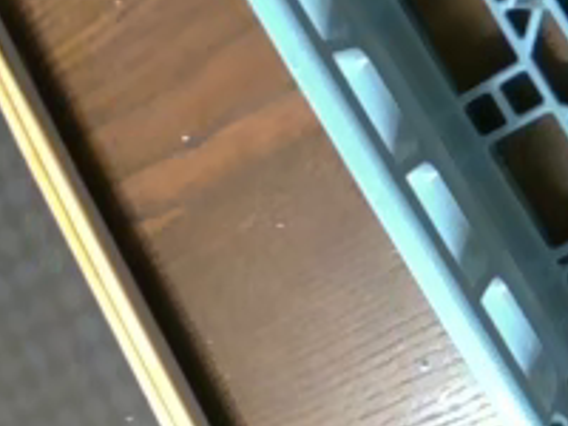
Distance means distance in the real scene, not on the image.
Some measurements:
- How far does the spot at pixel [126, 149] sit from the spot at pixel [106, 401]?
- 4.7 in.
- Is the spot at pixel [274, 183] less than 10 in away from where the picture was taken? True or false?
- False.
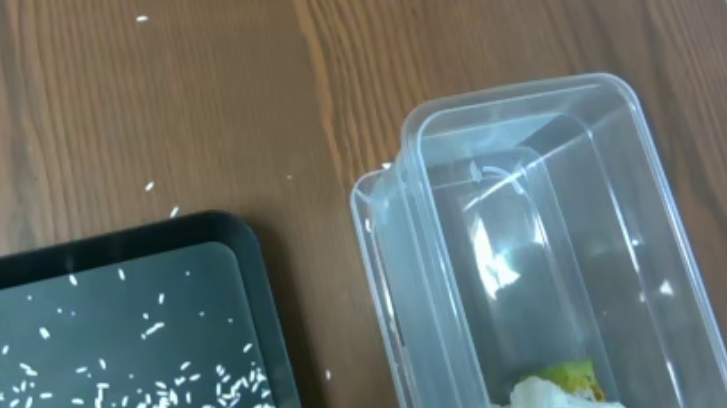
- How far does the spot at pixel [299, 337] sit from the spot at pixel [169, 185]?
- 4.8 in.
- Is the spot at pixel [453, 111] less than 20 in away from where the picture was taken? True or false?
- True.
